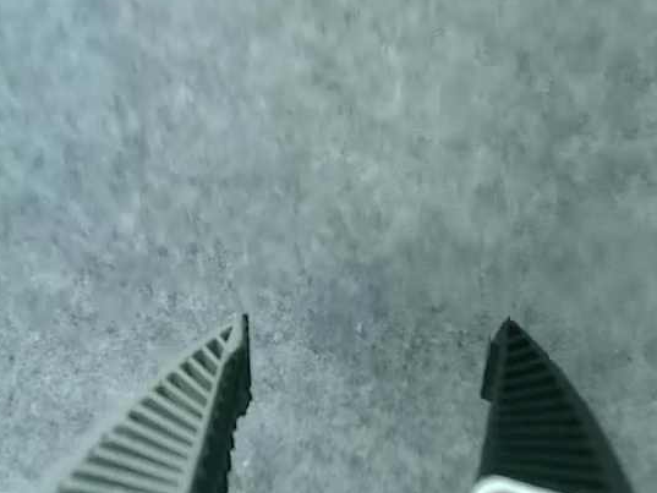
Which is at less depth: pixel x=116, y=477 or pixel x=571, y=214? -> pixel x=116, y=477
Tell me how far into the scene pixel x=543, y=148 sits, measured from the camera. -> 17.4 centimeters
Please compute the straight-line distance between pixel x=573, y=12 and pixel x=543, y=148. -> 4.1 centimeters
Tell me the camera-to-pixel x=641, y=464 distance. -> 16.9 centimeters
